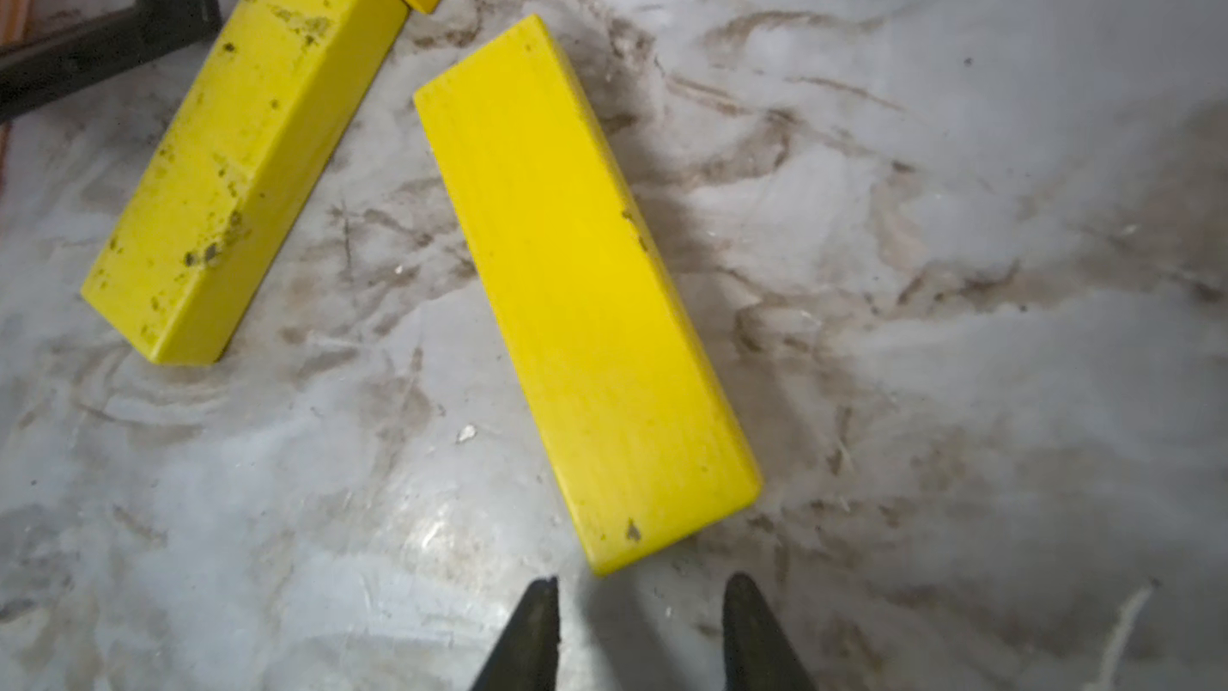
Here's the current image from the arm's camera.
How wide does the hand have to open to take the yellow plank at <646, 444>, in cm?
Approximately 2.9 cm.
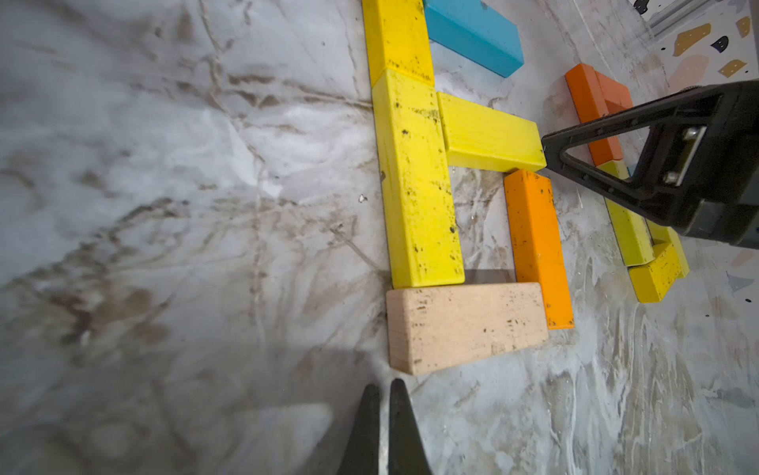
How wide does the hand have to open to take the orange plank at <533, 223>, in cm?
Approximately 3.0 cm.
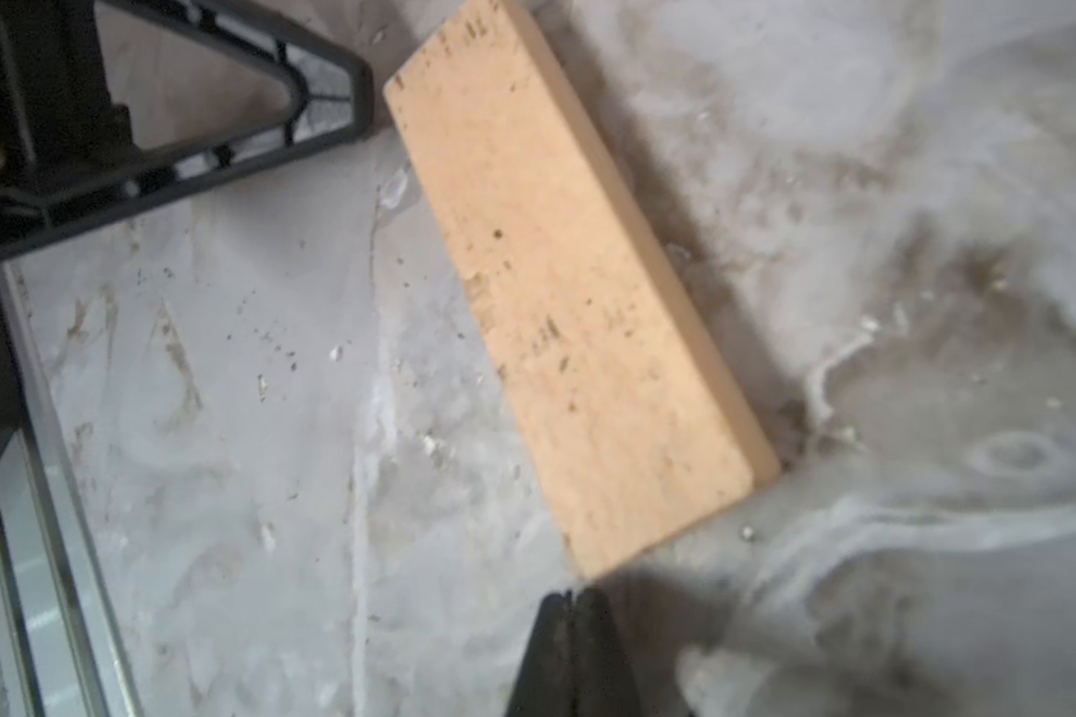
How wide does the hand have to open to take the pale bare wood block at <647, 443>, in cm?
Approximately 3.0 cm.
